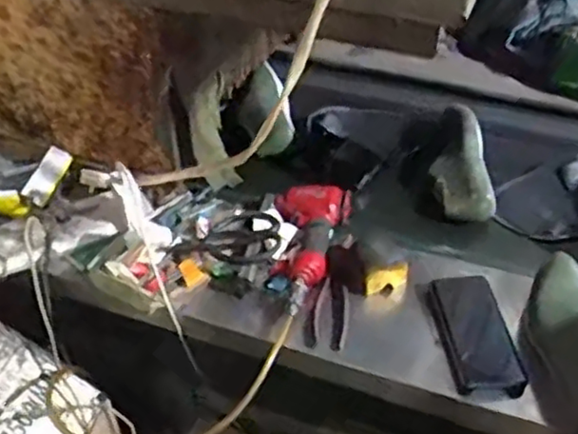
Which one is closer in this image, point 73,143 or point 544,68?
point 73,143

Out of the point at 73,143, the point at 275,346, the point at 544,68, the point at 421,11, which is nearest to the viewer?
the point at 421,11

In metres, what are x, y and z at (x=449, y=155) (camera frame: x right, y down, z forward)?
(0.249, -0.095, 1.048)

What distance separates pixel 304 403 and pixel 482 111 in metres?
0.661

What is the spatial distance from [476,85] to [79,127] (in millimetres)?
726

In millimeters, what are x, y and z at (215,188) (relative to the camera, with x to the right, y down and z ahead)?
(-116, -44, 1072)

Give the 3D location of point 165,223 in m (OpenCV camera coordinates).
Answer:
(-0.183, 0.009, 1.013)

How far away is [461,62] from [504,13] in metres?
0.113

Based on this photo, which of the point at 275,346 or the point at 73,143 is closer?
the point at 275,346

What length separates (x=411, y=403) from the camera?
831mm

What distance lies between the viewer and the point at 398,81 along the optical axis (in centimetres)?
130.8

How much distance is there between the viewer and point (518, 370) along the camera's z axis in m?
0.806

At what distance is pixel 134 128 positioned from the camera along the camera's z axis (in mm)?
1012

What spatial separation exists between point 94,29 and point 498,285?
2.108ft

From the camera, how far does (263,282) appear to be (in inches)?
36.18

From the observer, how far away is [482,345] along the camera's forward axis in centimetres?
83.9

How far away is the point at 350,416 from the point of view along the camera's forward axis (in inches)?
52.88

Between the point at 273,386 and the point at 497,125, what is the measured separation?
66.5 centimetres

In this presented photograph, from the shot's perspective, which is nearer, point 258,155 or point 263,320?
point 263,320

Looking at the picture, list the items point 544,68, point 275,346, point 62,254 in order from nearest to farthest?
1. point 275,346
2. point 62,254
3. point 544,68

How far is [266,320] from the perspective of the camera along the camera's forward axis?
889 mm

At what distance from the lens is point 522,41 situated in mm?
1232
